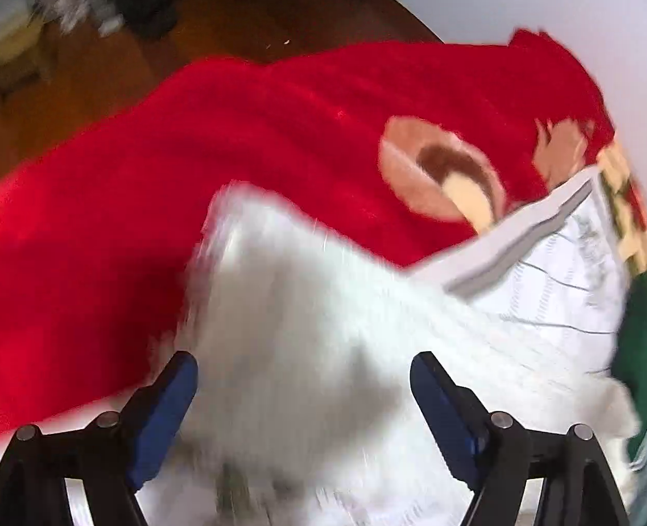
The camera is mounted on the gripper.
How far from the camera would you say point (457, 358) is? 20 cm.
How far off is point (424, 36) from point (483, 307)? I'd say 138 cm.
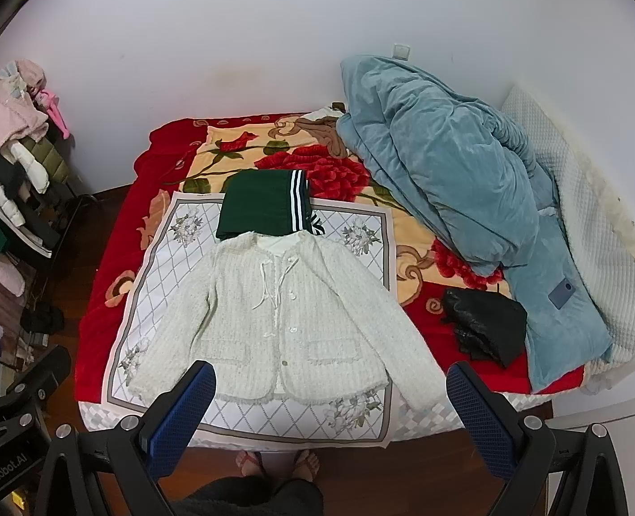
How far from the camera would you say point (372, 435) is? 59 cm.
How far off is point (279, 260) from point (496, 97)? I'd say 151 cm.
